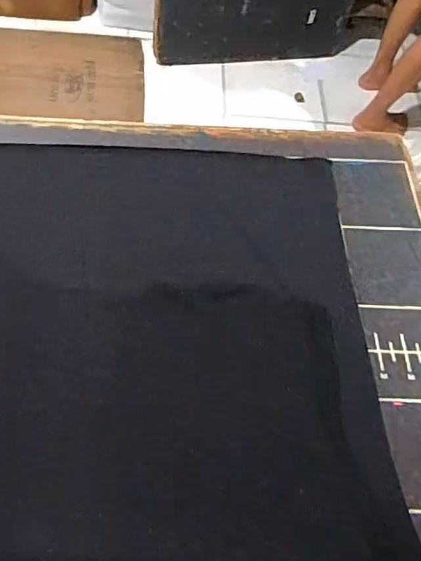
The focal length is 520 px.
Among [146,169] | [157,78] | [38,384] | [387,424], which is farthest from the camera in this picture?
[157,78]

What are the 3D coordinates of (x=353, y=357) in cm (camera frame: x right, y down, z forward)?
(14.3, 7.7, 58.2)

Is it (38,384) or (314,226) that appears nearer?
(38,384)

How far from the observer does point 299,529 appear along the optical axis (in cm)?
51.2

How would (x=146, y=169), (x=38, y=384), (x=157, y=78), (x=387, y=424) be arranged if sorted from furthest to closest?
(x=157, y=78)
(x=146, y=169)
(x=387, y=424)
(x=38, y=384)

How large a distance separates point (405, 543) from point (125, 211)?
42.5 cm

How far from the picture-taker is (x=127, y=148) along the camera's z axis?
63.8cm

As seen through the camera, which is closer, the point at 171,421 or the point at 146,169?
the point at 171,421

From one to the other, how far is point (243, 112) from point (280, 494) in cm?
175.9

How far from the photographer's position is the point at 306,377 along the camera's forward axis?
56.8cm

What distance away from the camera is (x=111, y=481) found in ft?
1.592

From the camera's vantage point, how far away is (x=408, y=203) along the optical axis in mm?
680

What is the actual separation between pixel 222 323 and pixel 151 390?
0.349ft

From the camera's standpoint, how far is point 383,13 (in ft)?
7.321

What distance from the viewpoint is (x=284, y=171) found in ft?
2.221

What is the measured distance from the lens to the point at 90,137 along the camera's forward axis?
0.632 metres

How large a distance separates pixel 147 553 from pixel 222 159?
1.480ft

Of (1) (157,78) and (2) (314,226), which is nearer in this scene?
(2) (314,226)

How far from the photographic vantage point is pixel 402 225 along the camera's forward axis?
0.664 m

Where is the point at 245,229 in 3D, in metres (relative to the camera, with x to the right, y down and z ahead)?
(0.037, -0.064, 0.635)

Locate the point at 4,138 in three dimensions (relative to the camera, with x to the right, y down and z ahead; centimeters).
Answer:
(-26.0, -18.0, 60.6)

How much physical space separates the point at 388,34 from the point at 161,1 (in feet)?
2.817

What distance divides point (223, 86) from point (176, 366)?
177.2 centimetres
